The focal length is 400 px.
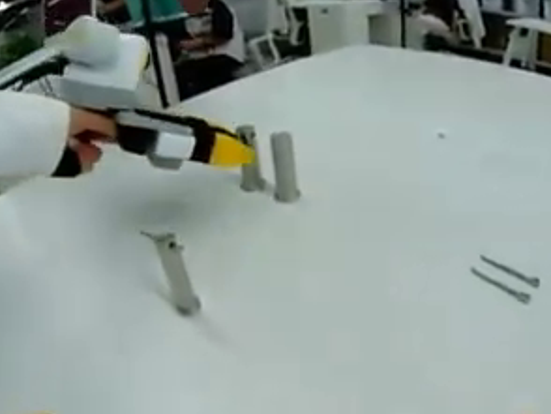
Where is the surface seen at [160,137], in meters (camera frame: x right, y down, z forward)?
(-0.093, -0.058, 0.314)

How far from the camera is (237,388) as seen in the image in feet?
0.694

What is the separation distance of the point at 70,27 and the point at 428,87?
0.609 metres

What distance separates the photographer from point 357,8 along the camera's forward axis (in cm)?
323.6

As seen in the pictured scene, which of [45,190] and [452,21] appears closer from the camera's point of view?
[45,190]

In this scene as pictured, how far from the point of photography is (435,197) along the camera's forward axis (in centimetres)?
36.2

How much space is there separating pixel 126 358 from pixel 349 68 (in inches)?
30.49

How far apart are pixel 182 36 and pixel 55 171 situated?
7.496ft

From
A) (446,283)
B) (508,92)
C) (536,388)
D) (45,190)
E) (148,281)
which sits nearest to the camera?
(536,388)

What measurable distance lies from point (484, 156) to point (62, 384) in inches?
18.85

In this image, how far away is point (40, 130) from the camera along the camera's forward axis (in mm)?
264

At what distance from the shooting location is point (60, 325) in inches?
10.55

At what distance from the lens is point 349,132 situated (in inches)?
20.26

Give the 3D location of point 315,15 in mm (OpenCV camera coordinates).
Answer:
(364, -1718, 3274)

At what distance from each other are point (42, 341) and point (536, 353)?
1.143 ft

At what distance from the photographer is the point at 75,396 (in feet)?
0.693

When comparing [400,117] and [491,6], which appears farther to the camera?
[491,6]

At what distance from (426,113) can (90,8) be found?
60.6 cm

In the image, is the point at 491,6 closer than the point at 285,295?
No

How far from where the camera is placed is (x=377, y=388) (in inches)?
7.92

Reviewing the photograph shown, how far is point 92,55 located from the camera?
0.270 metres

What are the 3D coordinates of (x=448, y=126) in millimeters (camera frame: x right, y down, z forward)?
(239, -116, 511)

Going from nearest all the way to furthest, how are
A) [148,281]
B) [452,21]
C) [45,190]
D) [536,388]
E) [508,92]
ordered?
[536,388], [148,281], [45,190], [508,92], [452,21]
